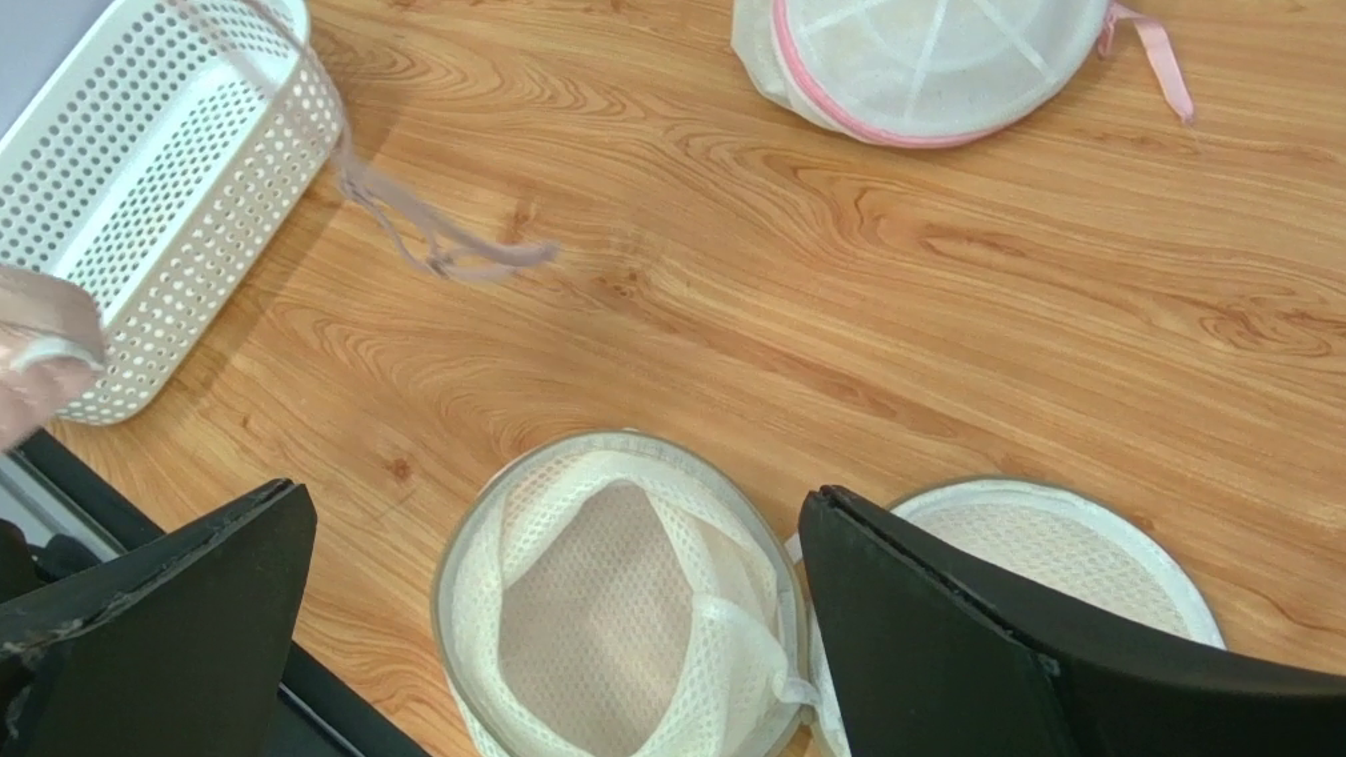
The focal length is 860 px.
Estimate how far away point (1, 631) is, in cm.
8.2
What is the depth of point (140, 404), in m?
0.59
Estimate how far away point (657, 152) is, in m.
0.53
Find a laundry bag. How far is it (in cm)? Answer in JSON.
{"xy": [917, 32], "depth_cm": 41.8}
